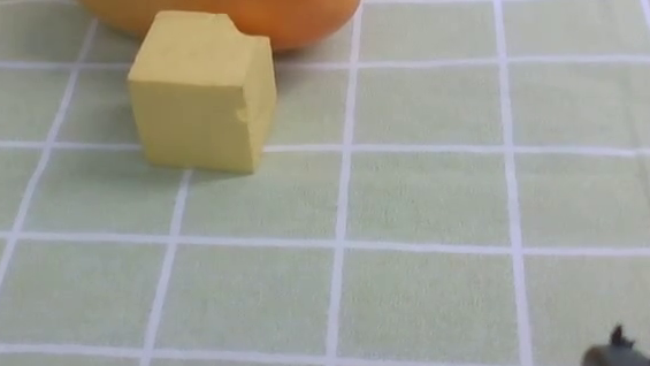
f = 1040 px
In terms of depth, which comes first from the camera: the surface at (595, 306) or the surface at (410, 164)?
The surface at (595, 306)
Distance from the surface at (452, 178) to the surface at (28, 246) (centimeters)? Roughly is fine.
Around 13 centimetres
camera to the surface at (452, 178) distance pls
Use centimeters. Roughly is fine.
Around 33 centimetres
